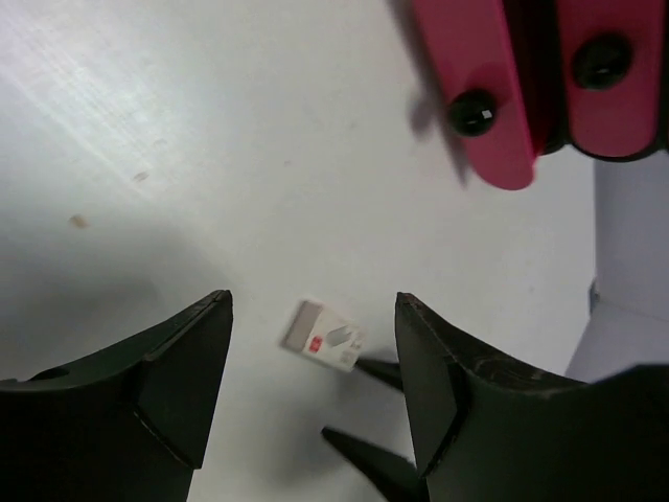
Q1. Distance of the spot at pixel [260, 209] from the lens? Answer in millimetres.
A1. 213 millimetres

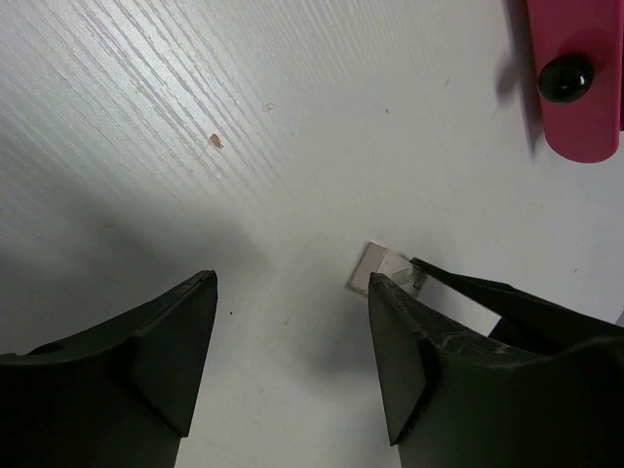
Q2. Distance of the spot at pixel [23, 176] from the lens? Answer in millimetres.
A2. 127 millimetres

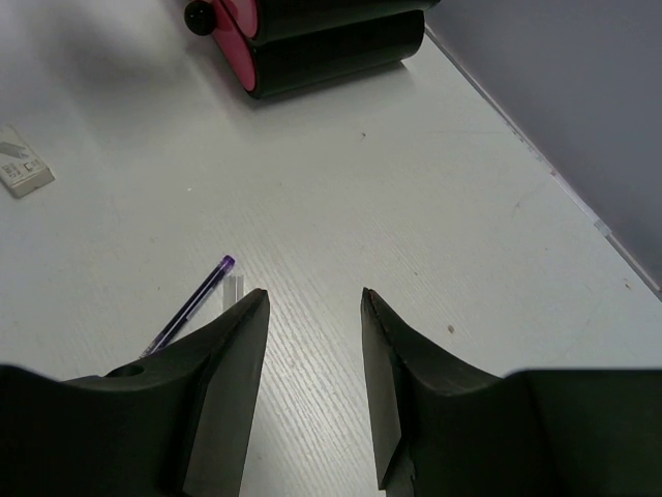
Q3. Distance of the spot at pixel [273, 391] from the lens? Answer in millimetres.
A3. 294 millimetres

